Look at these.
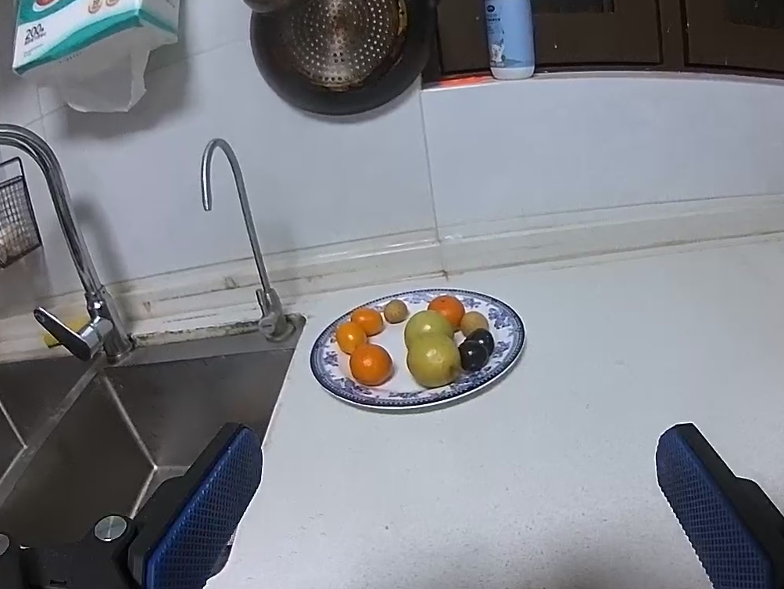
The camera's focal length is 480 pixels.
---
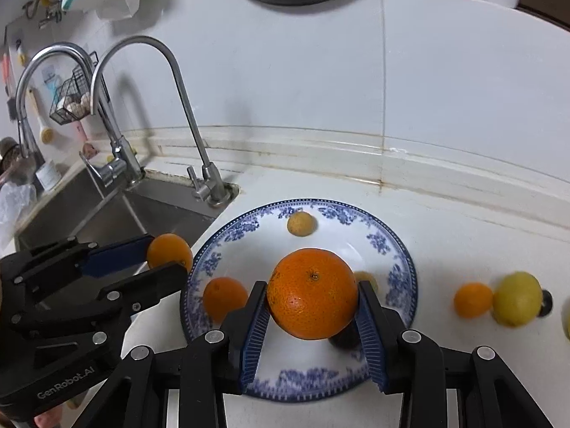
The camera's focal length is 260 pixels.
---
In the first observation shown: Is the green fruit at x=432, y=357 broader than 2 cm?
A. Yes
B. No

A. Yes

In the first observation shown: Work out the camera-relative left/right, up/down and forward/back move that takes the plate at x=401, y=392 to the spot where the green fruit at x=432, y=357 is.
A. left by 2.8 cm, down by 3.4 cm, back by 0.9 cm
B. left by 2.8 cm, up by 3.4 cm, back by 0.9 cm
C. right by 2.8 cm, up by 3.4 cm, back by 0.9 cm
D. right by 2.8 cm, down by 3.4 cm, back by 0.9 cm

C. right by 2.8 cm, up by 3.4 cm, back by 0.9 cm

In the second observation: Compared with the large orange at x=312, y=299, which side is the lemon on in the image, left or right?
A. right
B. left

A. right

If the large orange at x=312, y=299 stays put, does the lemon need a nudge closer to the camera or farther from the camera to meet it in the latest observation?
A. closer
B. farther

A. closer

